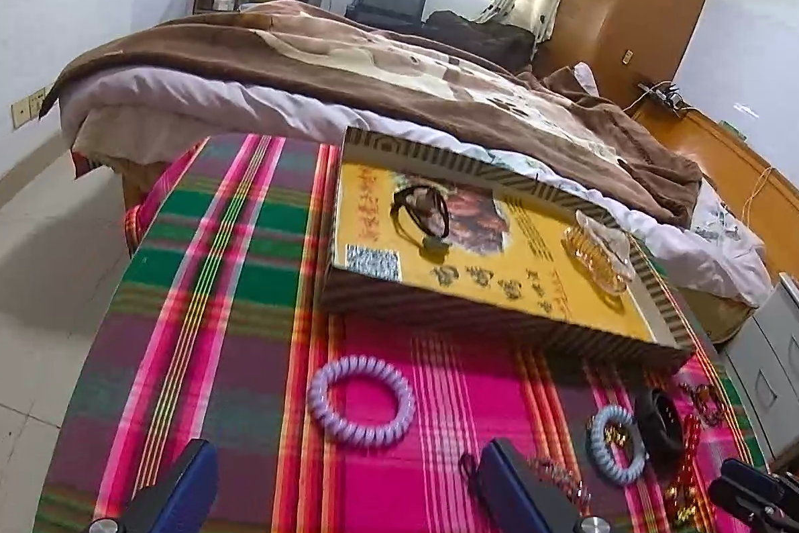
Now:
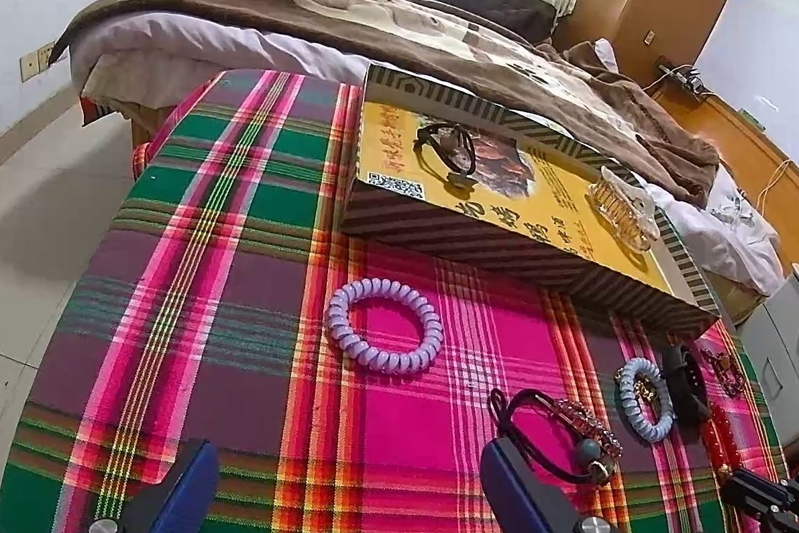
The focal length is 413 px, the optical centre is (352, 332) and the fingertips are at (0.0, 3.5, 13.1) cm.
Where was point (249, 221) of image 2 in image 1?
[236, 304]
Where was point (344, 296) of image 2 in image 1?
[324, 377]
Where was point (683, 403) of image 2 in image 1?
[658, 442]
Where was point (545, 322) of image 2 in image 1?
[517, 381]
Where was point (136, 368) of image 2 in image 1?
[142, 450]
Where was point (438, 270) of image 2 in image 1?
[413, 340]
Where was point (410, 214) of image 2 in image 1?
[385, 292]
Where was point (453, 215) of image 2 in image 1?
[424, 291]
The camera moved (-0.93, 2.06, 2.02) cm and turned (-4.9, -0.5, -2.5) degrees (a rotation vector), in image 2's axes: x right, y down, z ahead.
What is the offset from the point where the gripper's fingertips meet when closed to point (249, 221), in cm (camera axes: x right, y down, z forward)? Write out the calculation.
In image 1: (236, 304)
Lens distortion: too large to triangulate
Estimated depth ~ 21.1 cm
Right of the camera ~ -5.5 cm
Down from the camera ~ -5.9 cm
Offset = (right, down, depth) - fingertips = (-5.5, -5.9, 21.1) - (0.0, 3.5, 13.1) = (-5.5, -9.4, 8.0) cm
Between the fingers? no
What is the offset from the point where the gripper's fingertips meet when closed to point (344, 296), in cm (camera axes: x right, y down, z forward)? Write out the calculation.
In image 1: (324, 377)
Lens distortion: small
Without the rotation = (324, 377) rotated by (4.9, 0.5, 2.5) degrees = (327, 340)
Disparity in y = 340 - 296 = 44 px
Pixels from centre = 340 - 332 = 8 px
Depth = (focal length * move down - pixels from centre * move ahead) / disparity = (413 * 2.06 - 8 * 2.02) / 44 = (850.78 - 16.16) / 44 = 834.62 / 44 = 19.0 cm
Right of the camera = (x - centre x) * depth / focal length = (344 - 352) * 19.0 / 413 = -0.4 cm
Down from the camera = (y - centre y) * depth / focal length = (296 - 332) * 19.0 / 413 = -1.7 cm
Offset = (right, down, depth) - fingertips = (-0.4, -1.7, 19.0) - (0.0, 3.5, 13.1) = (-0.4, -5.2, 5.9) cm
Between the fingers? no
